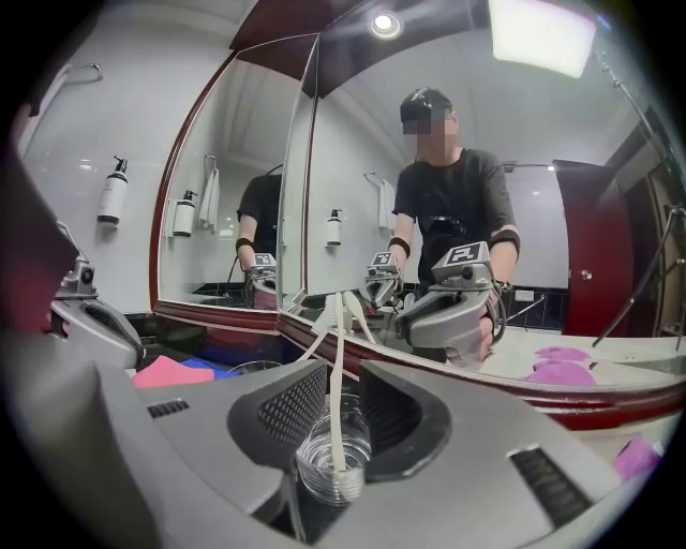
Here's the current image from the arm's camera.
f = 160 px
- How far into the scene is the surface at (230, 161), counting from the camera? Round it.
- Roughly 112 centimetres.
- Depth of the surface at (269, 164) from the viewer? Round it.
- Approximately 139 centimetres.
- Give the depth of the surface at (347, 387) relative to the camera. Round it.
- Maybe 15 centimetres.
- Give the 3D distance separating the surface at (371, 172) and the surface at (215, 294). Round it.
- 161 centimetres or so.
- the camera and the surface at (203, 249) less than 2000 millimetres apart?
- Yes.
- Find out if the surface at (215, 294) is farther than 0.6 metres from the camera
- Yes.
